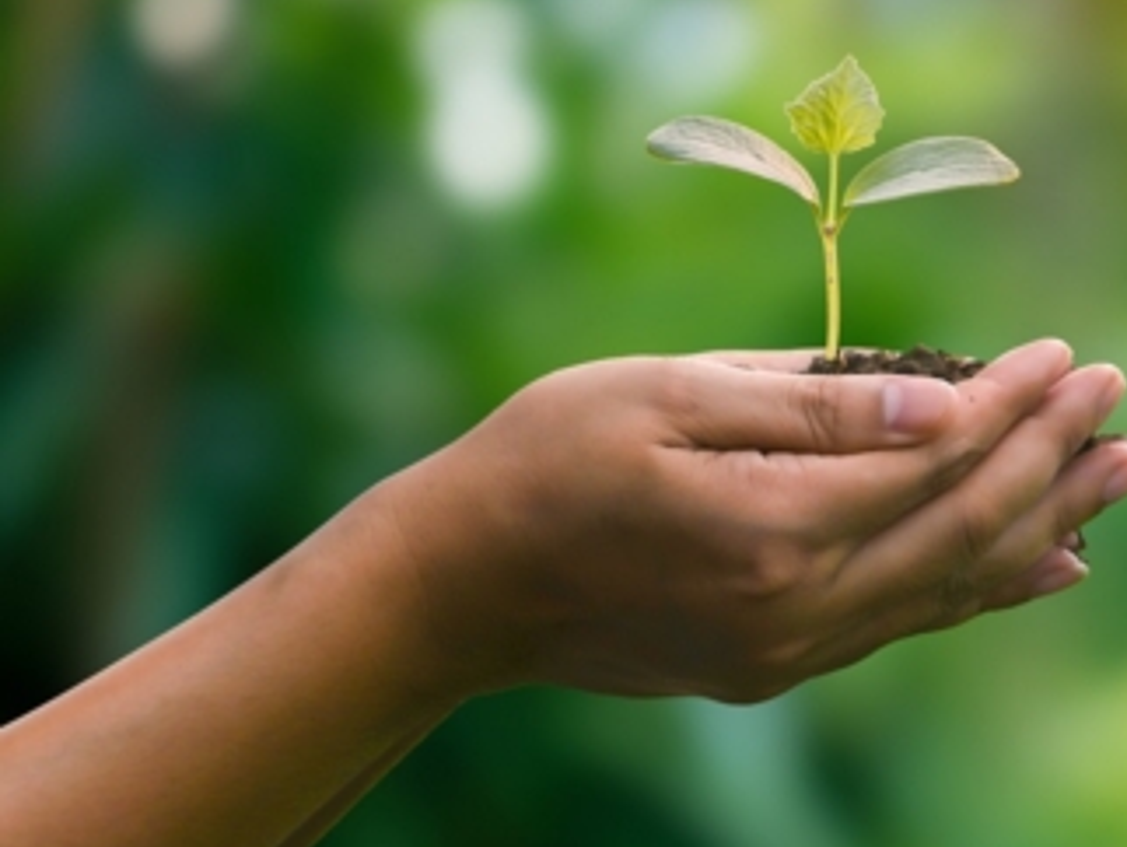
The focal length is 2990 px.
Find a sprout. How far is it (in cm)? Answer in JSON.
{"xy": [834, 138], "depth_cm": 70.0}
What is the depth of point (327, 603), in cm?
59.0
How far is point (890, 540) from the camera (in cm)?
59.1
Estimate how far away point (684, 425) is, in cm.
57.6
